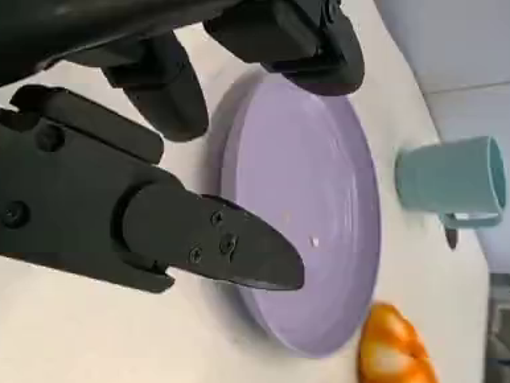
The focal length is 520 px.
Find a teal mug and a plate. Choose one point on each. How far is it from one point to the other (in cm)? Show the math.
Teal mug: pixel (453, 182), depth ≈ 51.0 cm
Plate: pixel (297, 206), depth ≈ 37.8 cm
Offset in the image plane ≈ 16.2 cm
Depth offset = 51.0 - 37.8 = 13.2 cm
Straight-line distance = sqrt(offset in the image plane^2 + depth offset^2) = sqrt(16.2^2 + 13.2^2) = 20.9 cm
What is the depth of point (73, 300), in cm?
22.6
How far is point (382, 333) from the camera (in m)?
0.424
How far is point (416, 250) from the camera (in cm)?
57.3
